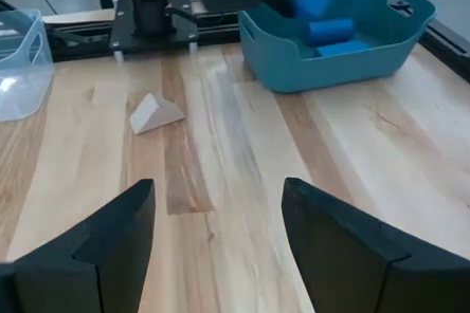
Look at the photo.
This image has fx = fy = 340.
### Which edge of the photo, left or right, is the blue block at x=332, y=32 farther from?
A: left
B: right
A

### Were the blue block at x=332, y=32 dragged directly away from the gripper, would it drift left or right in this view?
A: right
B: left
A

